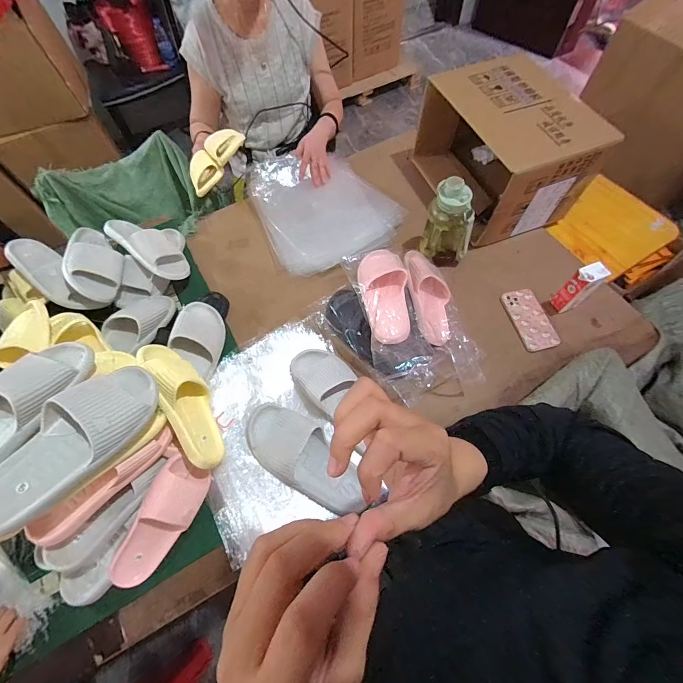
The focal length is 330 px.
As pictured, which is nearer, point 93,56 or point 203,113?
point 203,113

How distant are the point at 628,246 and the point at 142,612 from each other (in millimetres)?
1329

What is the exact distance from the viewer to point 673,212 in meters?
1.857

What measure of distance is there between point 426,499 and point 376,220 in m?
0.788

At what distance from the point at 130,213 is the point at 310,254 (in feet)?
2.738

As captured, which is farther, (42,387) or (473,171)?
(473,171)

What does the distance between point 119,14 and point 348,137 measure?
1.157 m

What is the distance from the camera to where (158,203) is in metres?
1.241

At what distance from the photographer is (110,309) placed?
814 millimetres

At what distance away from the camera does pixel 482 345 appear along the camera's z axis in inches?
30.71

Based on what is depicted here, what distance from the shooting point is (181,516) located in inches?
22.96

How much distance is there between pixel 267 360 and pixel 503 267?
2.077 feet

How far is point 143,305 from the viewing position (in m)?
0.771

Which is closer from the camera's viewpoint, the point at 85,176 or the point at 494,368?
the point at 494,368

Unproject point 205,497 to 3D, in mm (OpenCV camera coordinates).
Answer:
(-258, 296, 634)

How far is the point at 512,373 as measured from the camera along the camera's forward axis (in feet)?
2.445

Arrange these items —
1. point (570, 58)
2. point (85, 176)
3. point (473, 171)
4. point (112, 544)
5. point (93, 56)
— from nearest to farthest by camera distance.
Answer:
point (112, 544)
point (473, 171)
point (85, 176)
point (93, 56)
point (570, 58)

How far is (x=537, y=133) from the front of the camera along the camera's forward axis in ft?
2.299

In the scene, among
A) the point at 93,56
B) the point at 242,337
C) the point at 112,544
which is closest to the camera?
the point at 112,544

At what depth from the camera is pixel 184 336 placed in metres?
0.678

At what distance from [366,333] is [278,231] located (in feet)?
1.321

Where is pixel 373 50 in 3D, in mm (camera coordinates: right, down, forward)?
(174, -1568, 1798)

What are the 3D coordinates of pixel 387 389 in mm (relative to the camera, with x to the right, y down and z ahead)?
(102, 105, 729)
